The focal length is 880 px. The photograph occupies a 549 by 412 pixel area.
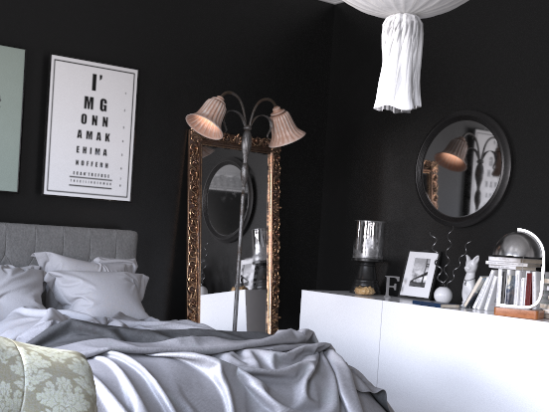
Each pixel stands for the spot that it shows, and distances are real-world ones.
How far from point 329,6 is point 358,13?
1.11 ft

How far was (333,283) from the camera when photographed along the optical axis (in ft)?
26.9

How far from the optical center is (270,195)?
7890 millimetres

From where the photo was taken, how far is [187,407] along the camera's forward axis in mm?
4095

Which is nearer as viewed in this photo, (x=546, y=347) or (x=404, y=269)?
(x=546, y=347)

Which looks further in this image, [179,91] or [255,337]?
[179,91]

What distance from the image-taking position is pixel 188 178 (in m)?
7.36

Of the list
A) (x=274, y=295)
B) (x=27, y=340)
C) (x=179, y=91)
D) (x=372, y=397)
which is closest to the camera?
(x=27, y=340)

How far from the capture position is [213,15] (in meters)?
7.58

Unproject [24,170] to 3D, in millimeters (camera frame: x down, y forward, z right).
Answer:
(-269, 6480, -1869)

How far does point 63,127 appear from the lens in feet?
21.8

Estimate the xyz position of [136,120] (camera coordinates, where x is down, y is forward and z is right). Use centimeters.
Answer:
(-68, 704, -110)

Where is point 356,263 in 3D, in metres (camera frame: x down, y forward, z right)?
(0.51, 8.00, 0.73)

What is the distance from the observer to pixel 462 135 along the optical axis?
717 centimetres

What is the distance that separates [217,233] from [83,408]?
521 centimetres

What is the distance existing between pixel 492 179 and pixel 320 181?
191cm

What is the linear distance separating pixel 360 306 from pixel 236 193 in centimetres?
150

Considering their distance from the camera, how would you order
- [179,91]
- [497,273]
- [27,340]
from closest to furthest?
[27,340] → [497,273] → [179,91]

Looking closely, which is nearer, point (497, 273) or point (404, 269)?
point (497, 273)

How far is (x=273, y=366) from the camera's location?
466 cm

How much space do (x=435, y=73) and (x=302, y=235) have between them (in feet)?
6.17

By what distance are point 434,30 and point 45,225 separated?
3.56 m

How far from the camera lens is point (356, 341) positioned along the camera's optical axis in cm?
701
